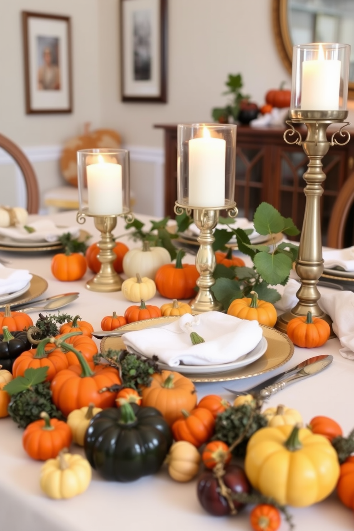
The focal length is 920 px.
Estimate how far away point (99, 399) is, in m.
1.316
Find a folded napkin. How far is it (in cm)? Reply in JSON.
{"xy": [208, 327], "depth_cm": 156.2}
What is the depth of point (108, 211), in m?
1.990
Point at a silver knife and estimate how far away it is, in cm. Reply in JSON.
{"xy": [288, 376], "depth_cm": 147.5}
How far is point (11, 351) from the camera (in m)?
1.466
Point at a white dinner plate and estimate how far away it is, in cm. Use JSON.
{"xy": [221, 365], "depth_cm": 144.6}
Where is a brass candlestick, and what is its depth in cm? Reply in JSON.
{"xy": [205, 254], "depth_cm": 177.4}
